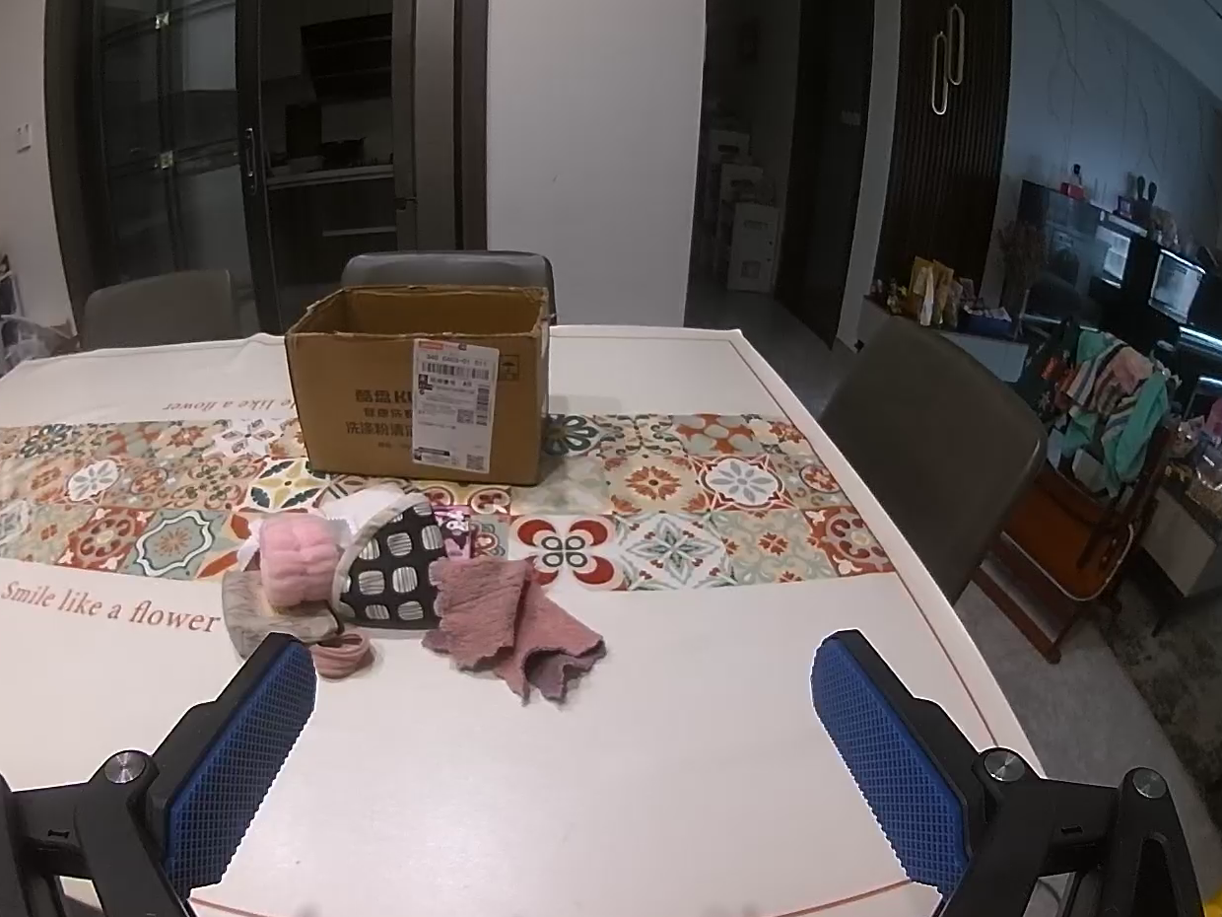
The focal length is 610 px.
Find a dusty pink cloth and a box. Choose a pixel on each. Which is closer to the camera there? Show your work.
Dusty pink cloth: at (501, 622), depth ≈ 38.1 cm
Box: at (473, 408), depth ≈ 51.9 cm
Compare the depths: 38.1 < 51.9
Closer to the camera: dusty pink cloth
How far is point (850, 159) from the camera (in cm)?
251.9
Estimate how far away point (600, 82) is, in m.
1.39
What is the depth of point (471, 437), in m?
0.54
